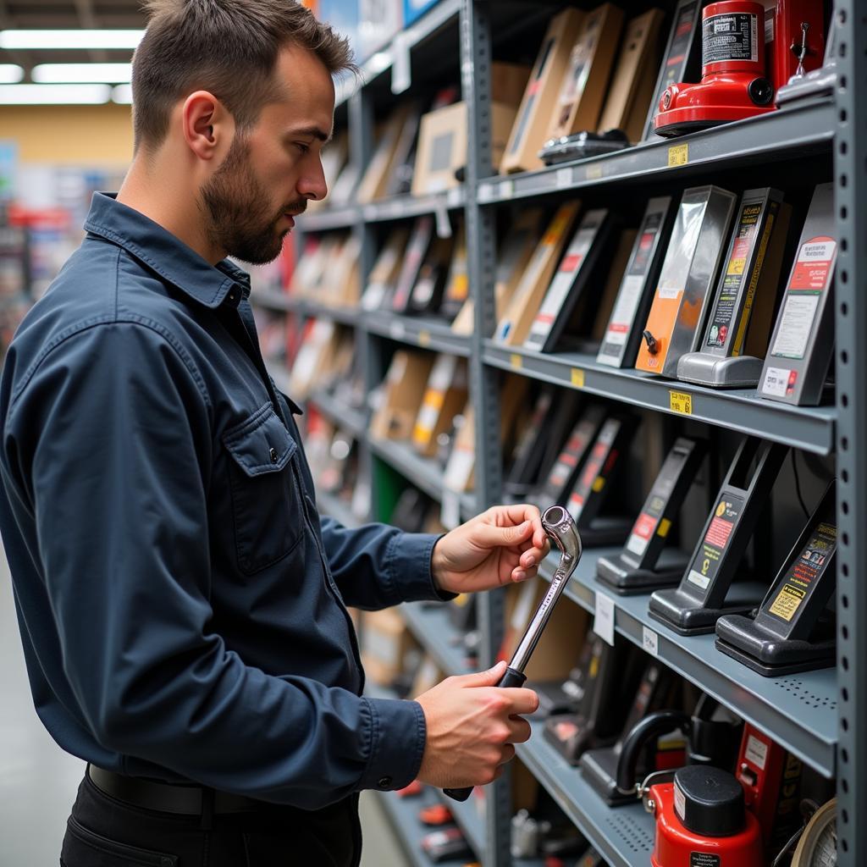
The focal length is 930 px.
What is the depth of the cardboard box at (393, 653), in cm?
378.7
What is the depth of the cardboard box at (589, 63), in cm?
208.4
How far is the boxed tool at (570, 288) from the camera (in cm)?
211.1
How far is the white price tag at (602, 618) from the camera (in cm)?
179.3
